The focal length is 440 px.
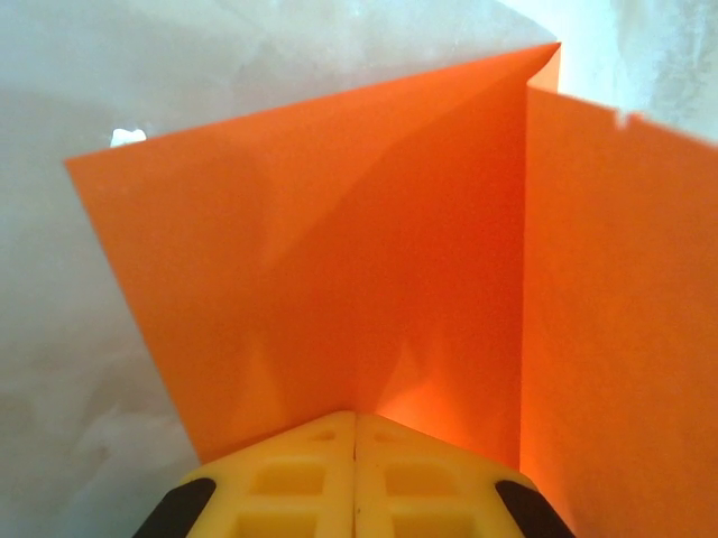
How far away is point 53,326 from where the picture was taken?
0.05 metres

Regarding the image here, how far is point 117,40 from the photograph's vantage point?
1.82 inches

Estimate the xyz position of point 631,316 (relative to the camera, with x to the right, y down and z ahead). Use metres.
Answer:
(0.040, 0.006, 0.062)

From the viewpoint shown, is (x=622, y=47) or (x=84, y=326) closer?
(x=84, y=326)

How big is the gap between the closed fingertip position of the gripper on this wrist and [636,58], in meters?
0.12

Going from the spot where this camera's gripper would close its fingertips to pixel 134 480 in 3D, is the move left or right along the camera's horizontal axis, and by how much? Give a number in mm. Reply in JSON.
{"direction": "left", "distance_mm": 34}

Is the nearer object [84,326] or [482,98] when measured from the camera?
[84,326]

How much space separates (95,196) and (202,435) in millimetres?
40

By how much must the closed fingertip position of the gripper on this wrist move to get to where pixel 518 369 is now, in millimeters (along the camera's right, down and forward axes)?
(39, -11, 12)

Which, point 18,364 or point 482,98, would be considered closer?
point 18,364

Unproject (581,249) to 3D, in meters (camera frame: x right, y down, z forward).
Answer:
(0.038, -0.004, 0.073)

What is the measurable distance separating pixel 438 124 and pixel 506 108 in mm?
17

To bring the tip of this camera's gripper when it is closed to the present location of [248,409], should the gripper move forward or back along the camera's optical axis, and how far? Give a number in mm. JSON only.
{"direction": "back", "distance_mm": 21}

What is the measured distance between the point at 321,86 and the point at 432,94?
21 mm

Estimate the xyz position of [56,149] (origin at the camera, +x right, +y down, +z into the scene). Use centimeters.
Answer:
(-3.1, -1.3, 4.6)

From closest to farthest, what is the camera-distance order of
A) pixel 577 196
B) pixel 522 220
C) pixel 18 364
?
pixel 18 364, pixel 577 196, pixel 522 220

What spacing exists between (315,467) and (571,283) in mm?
54

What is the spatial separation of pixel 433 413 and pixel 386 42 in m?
0.07

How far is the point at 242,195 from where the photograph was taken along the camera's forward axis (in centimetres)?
6.0

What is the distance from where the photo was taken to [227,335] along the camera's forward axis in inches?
2.60

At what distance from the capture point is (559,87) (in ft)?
0.32

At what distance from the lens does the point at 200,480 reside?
0.208 ft

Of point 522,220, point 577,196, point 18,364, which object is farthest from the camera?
point 522,220

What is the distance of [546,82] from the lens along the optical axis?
89 millimetres

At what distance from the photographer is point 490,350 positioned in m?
0.10

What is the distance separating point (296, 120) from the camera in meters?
0.06

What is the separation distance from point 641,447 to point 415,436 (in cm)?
3.4
